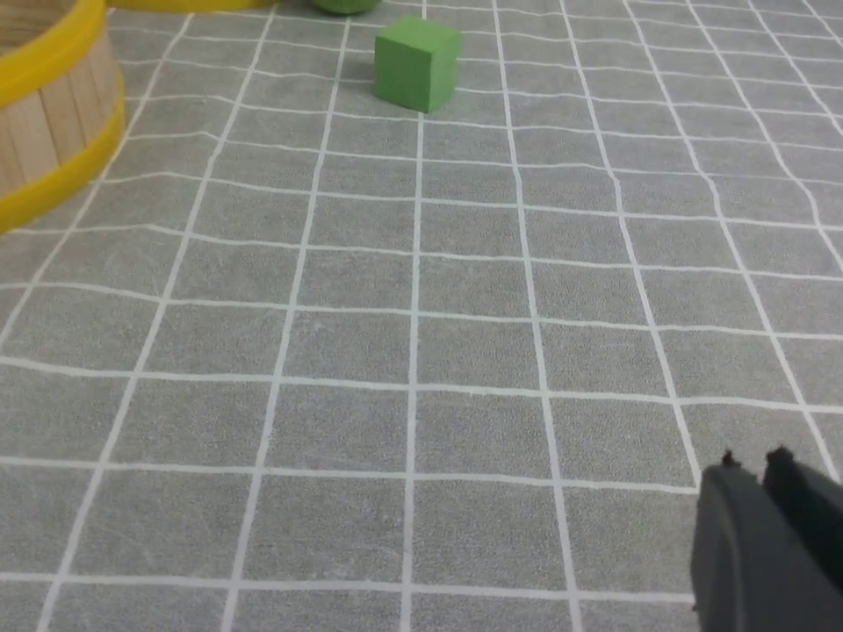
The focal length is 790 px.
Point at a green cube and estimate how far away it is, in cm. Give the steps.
Pixel: (418, 64)
Edge pixels: (374, 60), (456, 68)
Size in pixels = sqrt((456 - 374)^2 + (68 - 60)^2) = 82 px
Physical size: about 4.5 cm
Depth = focal length * physical size / size in pixels = 790 * 4.5 / 82 = 43.4 cm
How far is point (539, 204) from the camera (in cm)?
37.8
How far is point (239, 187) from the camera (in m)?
0.367
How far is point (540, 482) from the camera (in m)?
0.258
